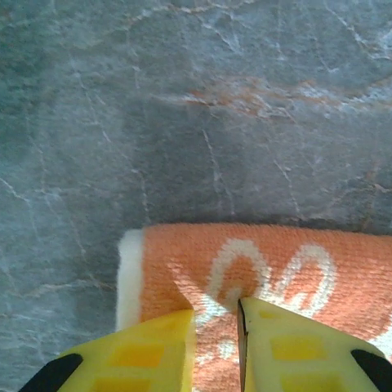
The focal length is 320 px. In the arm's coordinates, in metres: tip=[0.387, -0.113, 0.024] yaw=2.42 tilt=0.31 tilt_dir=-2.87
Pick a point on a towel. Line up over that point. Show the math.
Towel: at (323, 261)
Where the gripper would land: (216, 314)
Offset right in the image ≈ 0.032 m
Offset up in the image ≈ 0.014 m
Image right, in the arm's axes = (cos(yaw), sin(yaw)) = (cos(2.42), sin(2.42)) = (-0.751, 0.661)
Image up, in the arm's axes = (-sin(yaw), cos(yaw)) = (-0.661, -0.751)
Move = offset right · image right + offset up · image up = 0.032 · (-0.751, 0.661) + 0.014 · (-0.661, -0.751) = (-0.033, 0.011) m
Target = tip + move = (0.387, -0.113) + (-0.033, 0.011) = (0.354, -0.102) m
Length of the move = √((-0.033)² + 0.011²) = 0.035 m
Lined up before moving (within 0.02 m)? 0.035 ≥ 0.02, so no
